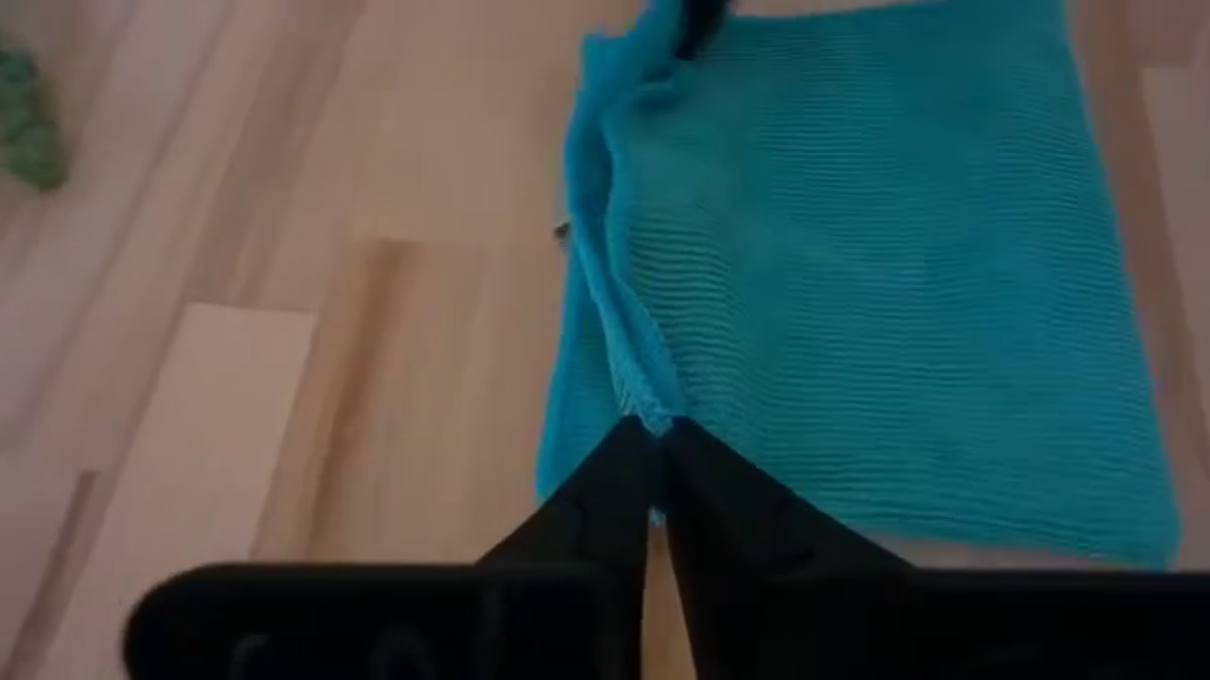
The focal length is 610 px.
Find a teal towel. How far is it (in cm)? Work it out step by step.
Position in the image: (851, 293)
Edge pixels: (572, 236), (1126, 285)
Apparent span = sqrt((1126 - 572)^2 + (285 - 236)^2) = 556 px
Physical span ≈ 13.6 cm
Distance from the camera = focal length * physical span / apparent span = 610 * 13.6 / 556 = 14.9 cm
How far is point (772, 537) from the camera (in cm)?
6.4
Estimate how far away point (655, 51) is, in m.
0.17
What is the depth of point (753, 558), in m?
0.06
